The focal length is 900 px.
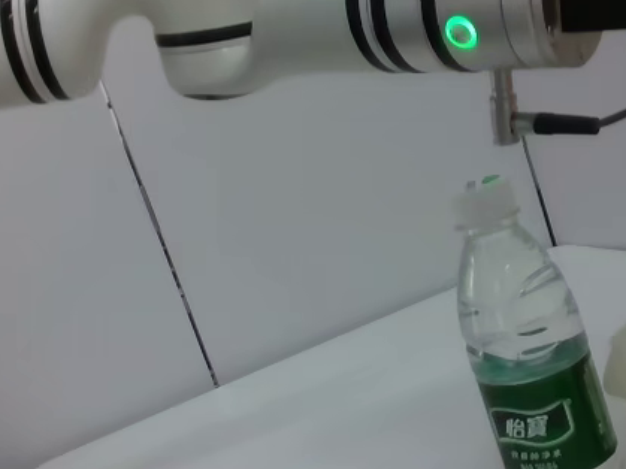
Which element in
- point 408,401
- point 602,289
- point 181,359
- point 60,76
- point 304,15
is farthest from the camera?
point 181,359

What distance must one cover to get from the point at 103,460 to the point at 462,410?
337mm

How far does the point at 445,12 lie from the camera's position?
0.364m

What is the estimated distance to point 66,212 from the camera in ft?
2.821

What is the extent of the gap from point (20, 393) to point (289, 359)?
0.830 ft

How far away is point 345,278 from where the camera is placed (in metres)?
0.939

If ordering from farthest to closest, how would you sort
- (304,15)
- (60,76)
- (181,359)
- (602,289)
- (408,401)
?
(181,359) → (602,289) → (408,401) → (60,76) → (304,15)

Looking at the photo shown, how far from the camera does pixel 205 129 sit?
2.917 feet

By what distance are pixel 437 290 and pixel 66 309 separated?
1.241 feet

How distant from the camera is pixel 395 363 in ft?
2.578

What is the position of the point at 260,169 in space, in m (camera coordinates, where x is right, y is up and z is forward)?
(-0.052, 0.065, 0.906)

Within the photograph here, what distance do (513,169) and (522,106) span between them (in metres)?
0.069

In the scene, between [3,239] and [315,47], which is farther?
[3,239]

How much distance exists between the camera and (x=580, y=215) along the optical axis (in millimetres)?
938

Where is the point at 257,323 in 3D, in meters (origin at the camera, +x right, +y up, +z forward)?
(-0.056, -0.090, 0.918)

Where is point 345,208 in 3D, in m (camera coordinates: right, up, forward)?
(0.034, 0.027, 0.933)

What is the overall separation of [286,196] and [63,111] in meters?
0.224

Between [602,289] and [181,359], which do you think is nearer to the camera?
[602,289]

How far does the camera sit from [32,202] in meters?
0.851

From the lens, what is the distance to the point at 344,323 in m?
0.942

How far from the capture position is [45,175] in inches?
33.56

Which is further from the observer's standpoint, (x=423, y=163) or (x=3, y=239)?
(x=423, y=163)

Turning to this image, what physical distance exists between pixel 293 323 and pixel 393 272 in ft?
0.392
